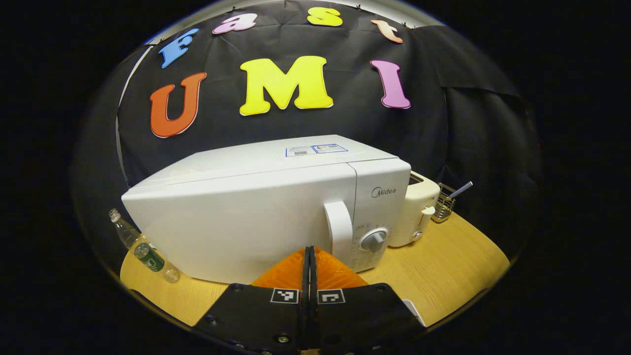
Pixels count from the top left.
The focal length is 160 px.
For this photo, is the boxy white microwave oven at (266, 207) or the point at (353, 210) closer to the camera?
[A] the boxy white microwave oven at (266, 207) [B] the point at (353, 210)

A

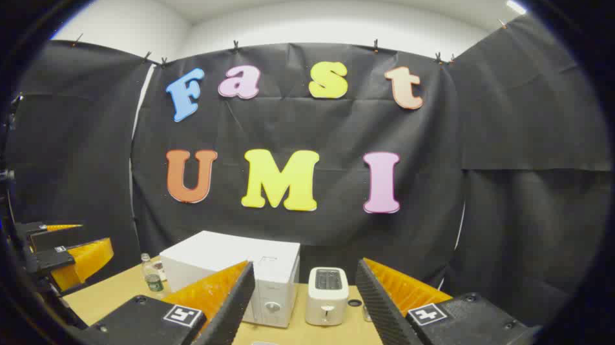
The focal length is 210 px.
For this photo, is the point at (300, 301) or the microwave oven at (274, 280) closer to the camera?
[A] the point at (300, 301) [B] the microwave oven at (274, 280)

B

